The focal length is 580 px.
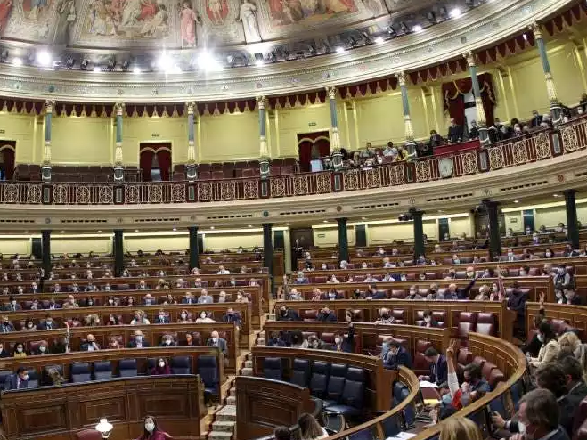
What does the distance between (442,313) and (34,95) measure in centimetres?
1660

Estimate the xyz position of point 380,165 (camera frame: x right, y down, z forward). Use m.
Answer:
(2.77, -1.76, 19.49)

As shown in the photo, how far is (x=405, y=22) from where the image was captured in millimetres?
20715

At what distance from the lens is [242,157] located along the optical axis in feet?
79.7

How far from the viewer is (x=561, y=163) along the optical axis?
15452 millimetres

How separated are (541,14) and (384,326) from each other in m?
11.3

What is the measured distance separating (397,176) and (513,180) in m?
3.62

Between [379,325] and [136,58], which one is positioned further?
[136,58]

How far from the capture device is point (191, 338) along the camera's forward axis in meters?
11.8

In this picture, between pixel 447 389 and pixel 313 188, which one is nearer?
pixel 447 389

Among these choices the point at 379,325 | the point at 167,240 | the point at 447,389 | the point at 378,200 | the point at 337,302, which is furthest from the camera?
the point at 167,240

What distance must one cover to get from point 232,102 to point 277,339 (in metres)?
13.3

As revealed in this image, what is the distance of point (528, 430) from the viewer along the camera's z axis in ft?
10.7

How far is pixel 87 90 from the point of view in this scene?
21.3 meters

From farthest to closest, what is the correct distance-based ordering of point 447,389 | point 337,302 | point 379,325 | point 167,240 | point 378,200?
1. point 167,240
2. point 378,200
3. point 337,302
4. point 379,325
5. point 447,389

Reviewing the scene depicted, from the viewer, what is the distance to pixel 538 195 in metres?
16.3

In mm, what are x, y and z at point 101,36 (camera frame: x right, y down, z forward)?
(-7355, -7016, 21877)

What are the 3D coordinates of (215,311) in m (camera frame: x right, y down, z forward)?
(-1.89, 2.18, 13.59)

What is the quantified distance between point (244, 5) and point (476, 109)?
9.25 metres

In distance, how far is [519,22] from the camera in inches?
704

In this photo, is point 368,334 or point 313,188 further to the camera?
point 313,188

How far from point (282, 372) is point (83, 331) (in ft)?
15.0

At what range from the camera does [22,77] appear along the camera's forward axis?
20280 millimetres
